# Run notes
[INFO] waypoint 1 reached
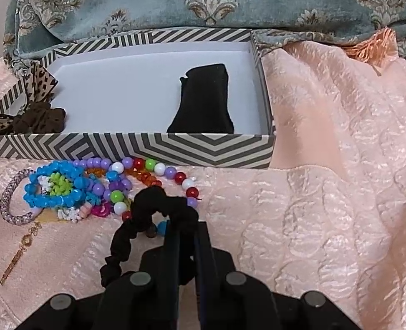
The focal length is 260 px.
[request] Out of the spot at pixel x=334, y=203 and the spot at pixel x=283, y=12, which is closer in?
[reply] The spot at pixel x=334, y=203.
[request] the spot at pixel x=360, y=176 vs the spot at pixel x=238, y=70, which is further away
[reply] The spot at pixel x=238, y=70.
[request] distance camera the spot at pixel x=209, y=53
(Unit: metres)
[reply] Roughly 0.344 m.
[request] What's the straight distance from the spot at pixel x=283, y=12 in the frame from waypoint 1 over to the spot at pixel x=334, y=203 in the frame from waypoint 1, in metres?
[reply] Roughly 0.327 m.
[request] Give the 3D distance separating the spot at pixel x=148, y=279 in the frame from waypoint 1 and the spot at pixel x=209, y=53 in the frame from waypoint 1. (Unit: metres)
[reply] Roughly 0.335 m.
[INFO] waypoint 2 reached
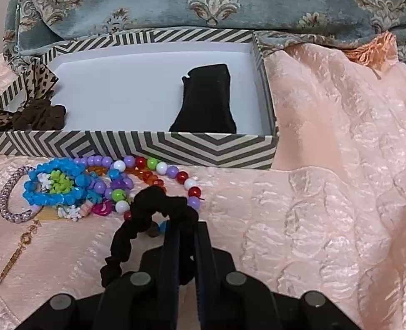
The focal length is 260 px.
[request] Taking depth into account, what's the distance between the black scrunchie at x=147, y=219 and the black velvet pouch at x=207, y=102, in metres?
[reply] Roughly 0.126 m.
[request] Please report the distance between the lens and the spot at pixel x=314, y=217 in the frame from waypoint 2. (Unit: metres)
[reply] Roughly 0.162 m.
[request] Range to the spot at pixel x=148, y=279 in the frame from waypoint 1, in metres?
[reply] Roughly 0.073 m.
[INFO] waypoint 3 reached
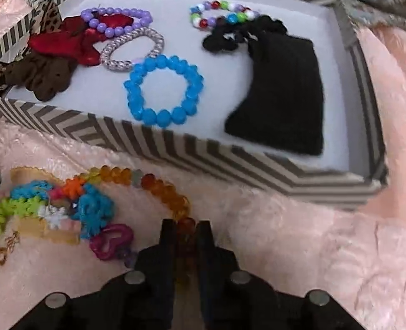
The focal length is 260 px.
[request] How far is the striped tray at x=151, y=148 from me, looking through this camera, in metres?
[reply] Roughly 0.126 m.
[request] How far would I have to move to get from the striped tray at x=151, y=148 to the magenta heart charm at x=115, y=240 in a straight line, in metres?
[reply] Roughly 0.049 m.
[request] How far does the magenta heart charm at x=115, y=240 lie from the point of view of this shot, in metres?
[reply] Roughly 0.115 m.
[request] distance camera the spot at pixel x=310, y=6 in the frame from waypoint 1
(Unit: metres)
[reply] Roughly 0.328 m.
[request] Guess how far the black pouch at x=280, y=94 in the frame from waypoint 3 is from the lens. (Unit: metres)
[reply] Roughly 0.130 m.
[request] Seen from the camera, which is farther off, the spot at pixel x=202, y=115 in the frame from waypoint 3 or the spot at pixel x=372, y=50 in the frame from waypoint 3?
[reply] The spot at pixel x=372, y=50 in the frame from waypoint 3.
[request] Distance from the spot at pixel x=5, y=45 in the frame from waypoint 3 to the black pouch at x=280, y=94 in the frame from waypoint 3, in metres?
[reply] Roughly 0.272 m.
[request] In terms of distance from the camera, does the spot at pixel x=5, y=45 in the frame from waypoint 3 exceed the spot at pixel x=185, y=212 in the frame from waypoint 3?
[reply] Yes.
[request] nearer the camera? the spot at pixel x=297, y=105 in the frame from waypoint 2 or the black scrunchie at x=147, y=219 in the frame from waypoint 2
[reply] The black scrunchie at x=147, y=219 in the frame from waypoint 2.
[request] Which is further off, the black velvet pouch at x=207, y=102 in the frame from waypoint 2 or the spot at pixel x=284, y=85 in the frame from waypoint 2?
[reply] The spot at pixel x=284, y=85 in the frame from waypoint 2.
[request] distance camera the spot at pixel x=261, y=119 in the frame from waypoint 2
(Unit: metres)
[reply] Roughly 0.240 m.
